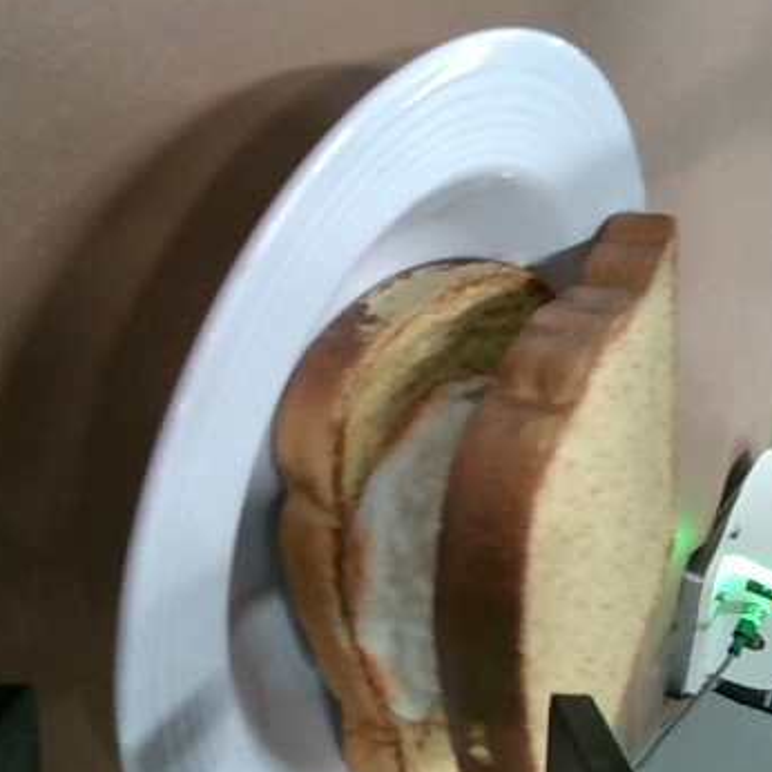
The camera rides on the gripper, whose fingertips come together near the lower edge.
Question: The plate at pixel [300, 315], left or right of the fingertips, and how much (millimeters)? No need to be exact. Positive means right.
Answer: +2

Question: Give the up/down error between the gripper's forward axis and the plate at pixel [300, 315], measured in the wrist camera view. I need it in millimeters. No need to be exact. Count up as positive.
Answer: +80

